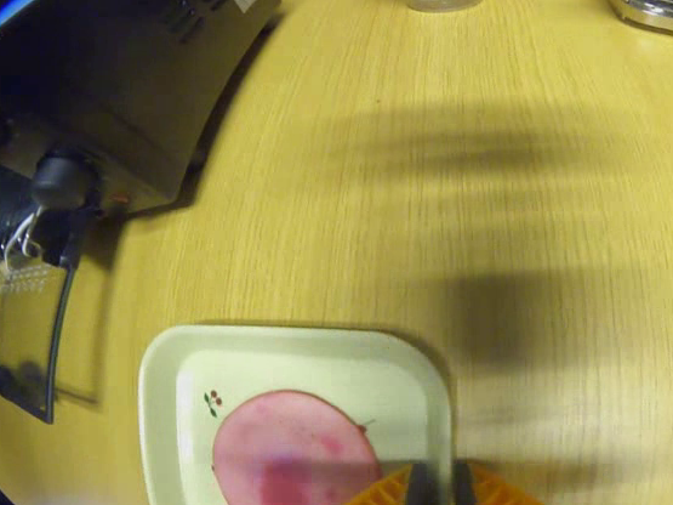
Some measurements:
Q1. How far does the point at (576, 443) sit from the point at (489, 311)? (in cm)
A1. I'd say 7.3 centimetres.

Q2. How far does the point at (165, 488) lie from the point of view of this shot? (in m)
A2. The depth is 0.172 metres.

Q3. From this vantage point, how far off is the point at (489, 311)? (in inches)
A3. 5.9 inches from the camera.

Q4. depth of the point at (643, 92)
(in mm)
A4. Roughly 153 millimetres.

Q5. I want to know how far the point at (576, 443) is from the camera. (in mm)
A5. About 117 millimetres from the camera.

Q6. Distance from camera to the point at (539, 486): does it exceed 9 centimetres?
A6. yes

